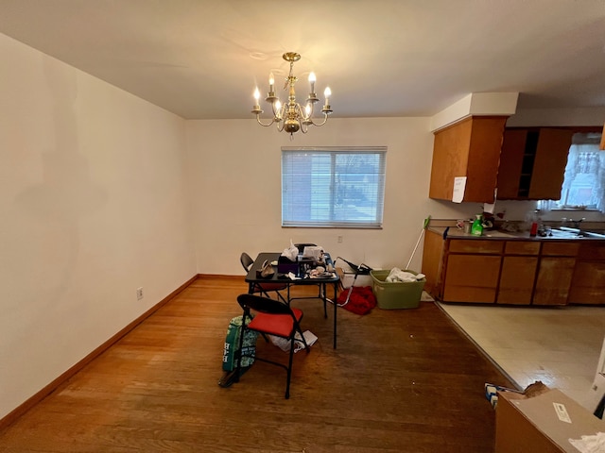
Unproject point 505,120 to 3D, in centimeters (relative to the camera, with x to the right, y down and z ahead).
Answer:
(213, -111, 249)

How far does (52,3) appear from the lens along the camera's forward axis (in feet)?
3.95

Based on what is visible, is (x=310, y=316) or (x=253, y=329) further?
(x=310, y=316)

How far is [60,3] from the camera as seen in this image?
1.20 meters

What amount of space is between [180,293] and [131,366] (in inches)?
53.4

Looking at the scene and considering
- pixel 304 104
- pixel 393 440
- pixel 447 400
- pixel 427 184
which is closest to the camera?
pixel 393 440

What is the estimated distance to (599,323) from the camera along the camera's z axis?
2656mm

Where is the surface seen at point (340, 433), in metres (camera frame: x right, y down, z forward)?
(0.24, 1.29, 1.48)

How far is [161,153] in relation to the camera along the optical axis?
117 inches

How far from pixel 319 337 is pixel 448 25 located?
2602mm

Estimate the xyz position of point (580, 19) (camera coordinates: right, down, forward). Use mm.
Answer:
(1508, -1124, 1287)

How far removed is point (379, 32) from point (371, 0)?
0.28 meters

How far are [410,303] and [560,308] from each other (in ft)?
6.14

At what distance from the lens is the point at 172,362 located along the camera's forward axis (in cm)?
205

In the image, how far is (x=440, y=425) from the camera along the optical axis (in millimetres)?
1533

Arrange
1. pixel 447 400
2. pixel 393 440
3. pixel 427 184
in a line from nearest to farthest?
pixel 393 440 → pixel 447 400 → pixel 427 184

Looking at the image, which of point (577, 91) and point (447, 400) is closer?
point (447, 400)

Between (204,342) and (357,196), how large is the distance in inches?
106

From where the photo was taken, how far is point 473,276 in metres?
2.92

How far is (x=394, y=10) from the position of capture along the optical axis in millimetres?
1241

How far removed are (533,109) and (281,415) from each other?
4346 mm

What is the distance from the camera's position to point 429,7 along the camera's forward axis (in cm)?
121

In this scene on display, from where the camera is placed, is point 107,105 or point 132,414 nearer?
point 132,414
